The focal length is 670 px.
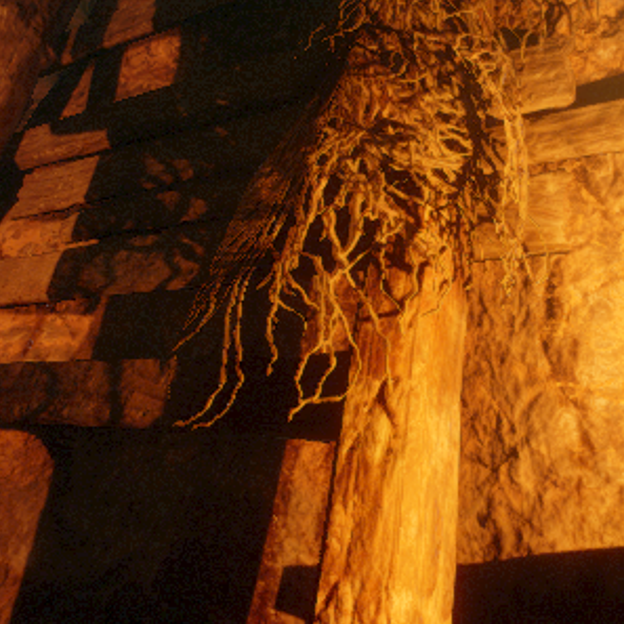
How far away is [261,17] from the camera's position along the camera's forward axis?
10.9 feet

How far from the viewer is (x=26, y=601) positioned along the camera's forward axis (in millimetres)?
2475

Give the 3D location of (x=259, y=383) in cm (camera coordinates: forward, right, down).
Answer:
(205, -15, 21)

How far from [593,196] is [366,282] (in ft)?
3.00

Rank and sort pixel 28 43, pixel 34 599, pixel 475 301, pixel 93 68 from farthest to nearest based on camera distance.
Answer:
pixel 93 68 > pixel 28 43 > pixel 34 599 > pixel 475 301

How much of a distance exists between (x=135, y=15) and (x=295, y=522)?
8.92 ft

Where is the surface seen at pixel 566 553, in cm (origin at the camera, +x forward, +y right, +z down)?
(190, 73, 69)

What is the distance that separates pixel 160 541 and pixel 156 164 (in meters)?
1.50

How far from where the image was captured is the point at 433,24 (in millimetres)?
1795

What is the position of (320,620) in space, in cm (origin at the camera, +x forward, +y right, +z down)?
(133, 2, 60)

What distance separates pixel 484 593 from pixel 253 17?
280cm

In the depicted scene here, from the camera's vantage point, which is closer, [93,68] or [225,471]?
[225,471]

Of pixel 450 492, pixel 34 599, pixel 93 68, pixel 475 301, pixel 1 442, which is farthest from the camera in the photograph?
pixel 93 68

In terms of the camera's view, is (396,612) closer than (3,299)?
Yes

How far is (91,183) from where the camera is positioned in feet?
10.1

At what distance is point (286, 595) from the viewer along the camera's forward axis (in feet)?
7.52

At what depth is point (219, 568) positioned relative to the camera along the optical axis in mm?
2381

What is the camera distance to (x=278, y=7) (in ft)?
10.8

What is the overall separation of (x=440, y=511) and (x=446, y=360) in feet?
1.16

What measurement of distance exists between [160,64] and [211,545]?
97.4 inches

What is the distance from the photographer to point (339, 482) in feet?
4.74

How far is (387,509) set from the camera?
4.54ft

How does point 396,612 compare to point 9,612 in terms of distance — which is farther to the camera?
point 9,612
